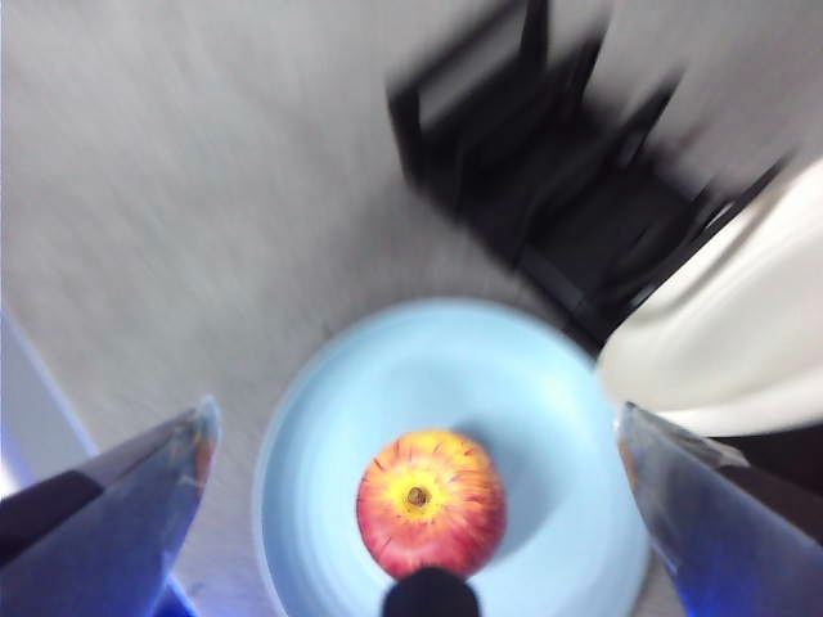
what's the side-to-side gap from the fingers to the apple @ [428, 501]
Use millimetres. 3 mm right.
what's the side-to-side gap from the fingers to the blue plate @ [333, 423]
Use millimetres. 49 mm left.
According to the camera on the gripper, do we move up or down to point at the apple @ [428, 501]? Down.
How far does the arm still need to advance before the fingertips are even with the apple @ [428, 501] (millimetres)? Around 86 mm.
As seen by the hand camera, should the hand move up or down to line up on the blue plate @ [333, 423]? Down.
